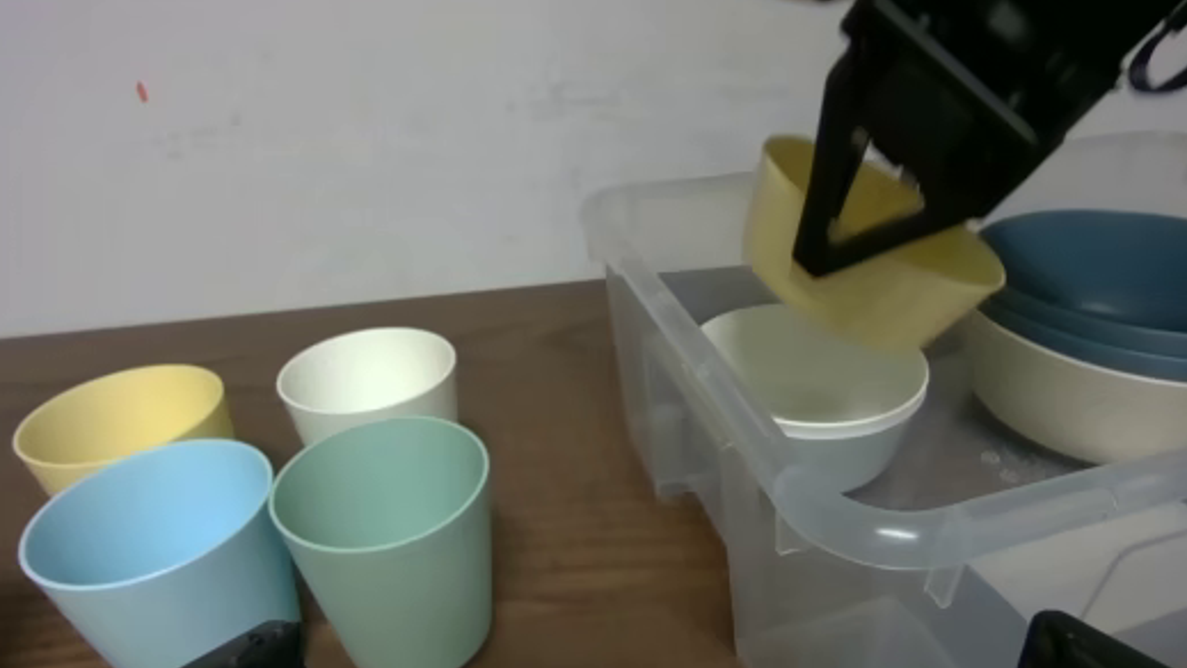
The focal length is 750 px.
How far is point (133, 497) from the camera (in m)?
0.281
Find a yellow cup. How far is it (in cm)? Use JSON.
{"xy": [147, 406], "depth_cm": 33.7}
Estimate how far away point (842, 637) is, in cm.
19.8
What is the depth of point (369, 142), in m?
0.537
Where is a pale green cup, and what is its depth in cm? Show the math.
Pixel: (380, 492)
Edges: (352, 430), (467, 660)
Span in pixels = √((467 - 352)² + (660 - 430)²) = 257 px
Physical span ≈ 10.1 cm
Distance from the camera = focal length × physical span / span in pixels = 750 × 10.1 / 257 = 29.5 cm
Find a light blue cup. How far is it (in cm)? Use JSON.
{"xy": [156, 518], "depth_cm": 28.7}
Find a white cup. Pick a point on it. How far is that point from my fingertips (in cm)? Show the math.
Where the fingertips would meet: pixel (640, 655), depth ≈ 9.5 cm
White cup: pixel (376, 376), depth ≈ 36.6 cm
Ahead = object depth - fingertip depth = 36.6 - 9.5 = 27.1 cm
Right of the fingertips ≈ -13.3 cm
Down from the fingertips ≈ -4.2 cm
Straight-line distance = √(ahead² + right² + down²) = √(27.1² + (-13.3)² + (-4.2)²) = 30.5 cm
